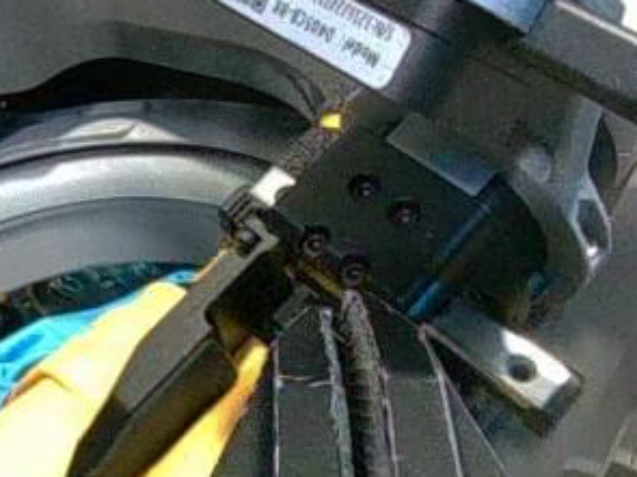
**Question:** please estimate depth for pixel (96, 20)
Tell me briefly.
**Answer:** 19.2in or so.

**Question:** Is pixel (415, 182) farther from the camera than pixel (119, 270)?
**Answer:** No

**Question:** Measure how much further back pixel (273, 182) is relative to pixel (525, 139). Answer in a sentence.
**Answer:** Pixel (273, 182) is farther by 1.7in.

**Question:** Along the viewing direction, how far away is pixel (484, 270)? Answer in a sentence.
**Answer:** I'd say 6.6in.

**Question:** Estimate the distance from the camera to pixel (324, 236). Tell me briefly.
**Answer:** Roughly 7.0in from the viewpoint.

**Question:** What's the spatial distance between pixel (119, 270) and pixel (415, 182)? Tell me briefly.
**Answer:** Roughly 16.7in.

